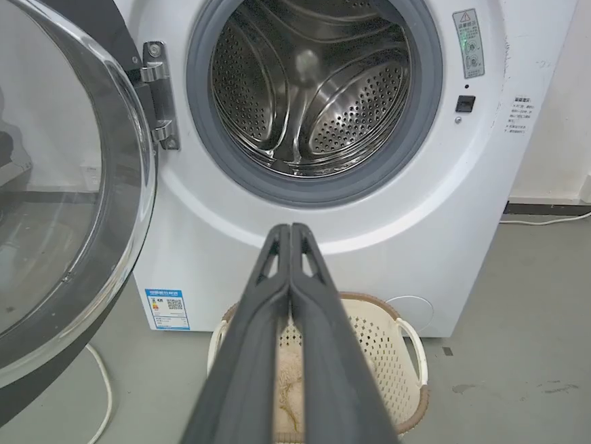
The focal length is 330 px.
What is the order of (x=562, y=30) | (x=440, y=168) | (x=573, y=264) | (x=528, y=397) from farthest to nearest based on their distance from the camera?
(x=573, y=264)
(x=528, y=397)
(x=440, y=168)
(x=562, y=30)

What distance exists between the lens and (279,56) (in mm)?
722

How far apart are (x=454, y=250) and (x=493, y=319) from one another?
333 mm

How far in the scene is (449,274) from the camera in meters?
0.58

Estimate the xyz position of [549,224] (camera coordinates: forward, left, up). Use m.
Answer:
(1.086, -0.859, -0.009)

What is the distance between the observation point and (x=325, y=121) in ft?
2.60

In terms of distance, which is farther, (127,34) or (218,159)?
(218,159)

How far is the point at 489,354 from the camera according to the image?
0.68 meters

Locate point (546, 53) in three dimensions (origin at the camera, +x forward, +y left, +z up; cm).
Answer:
(38.6, -30.8, 20.7)

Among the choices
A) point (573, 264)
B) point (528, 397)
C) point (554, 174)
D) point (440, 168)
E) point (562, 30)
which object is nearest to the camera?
point (562, 30)

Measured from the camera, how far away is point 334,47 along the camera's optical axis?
697 mm

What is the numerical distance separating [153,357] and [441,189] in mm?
613

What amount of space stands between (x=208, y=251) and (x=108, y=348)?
330 millimetres

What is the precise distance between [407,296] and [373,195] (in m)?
0.22

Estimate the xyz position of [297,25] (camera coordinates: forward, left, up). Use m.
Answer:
(0.651, -0.003, 0.394)

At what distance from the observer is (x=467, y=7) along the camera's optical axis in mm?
379

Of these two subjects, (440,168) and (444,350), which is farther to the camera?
(444,350)

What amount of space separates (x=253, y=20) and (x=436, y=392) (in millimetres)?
774

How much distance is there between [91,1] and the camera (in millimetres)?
308

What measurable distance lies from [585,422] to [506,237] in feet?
1.91

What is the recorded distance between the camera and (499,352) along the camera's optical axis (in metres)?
0.68

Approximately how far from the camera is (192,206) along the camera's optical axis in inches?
20.52

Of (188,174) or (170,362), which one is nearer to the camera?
(188,174)
